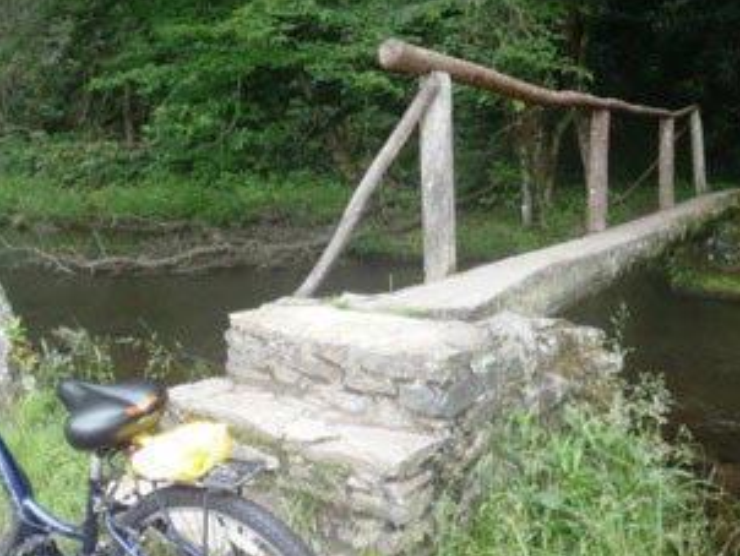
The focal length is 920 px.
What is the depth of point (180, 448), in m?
2.266
